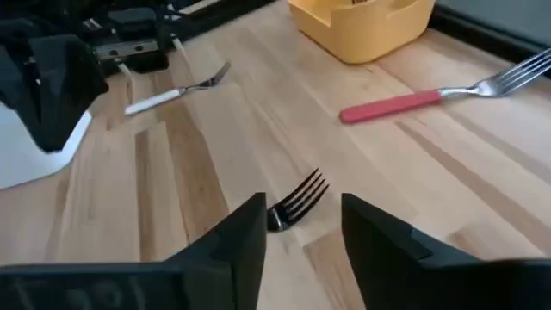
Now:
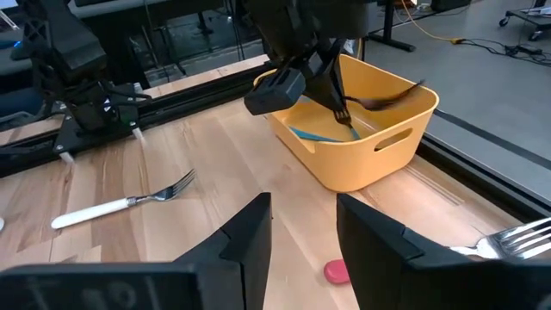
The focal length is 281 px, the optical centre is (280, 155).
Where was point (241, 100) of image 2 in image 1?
[266, 6]
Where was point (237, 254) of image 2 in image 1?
on the gripper
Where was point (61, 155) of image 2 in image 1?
[119, 66]
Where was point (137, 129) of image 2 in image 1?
[177, 40]
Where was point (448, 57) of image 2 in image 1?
out of view
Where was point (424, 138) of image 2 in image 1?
[440, 10]
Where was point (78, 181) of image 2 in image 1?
[137, 84]
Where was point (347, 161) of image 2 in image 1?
[360, 27]
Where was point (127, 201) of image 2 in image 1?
[179, 91]
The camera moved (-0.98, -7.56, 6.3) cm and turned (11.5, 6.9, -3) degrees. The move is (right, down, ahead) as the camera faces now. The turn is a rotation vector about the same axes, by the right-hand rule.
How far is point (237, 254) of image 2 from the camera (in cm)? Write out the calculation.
Match in image 1: it moves with the camera, so can't triangulate
Depth ≈ 6.0 cm
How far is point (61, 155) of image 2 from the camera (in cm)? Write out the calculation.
Match in image 1: (119, 66)
Lens distortion: small
Without the rotation = (119, 66) rotated by (-11.5, -6.9, 3) degrees = (83, 111)
Disparity in y = 111 - 155 = -44 px
Pixels from centre = 111 - 155 = -44 px
Depth = (focal length * move down - pixels from centre * move ahead) / disparity = (281 * (-7.56) - (-44) * 6.3) / (-44) = (-2124.36 - (-277.2)) / (-44) = -1847.16 / (-44) = 42.0 cm
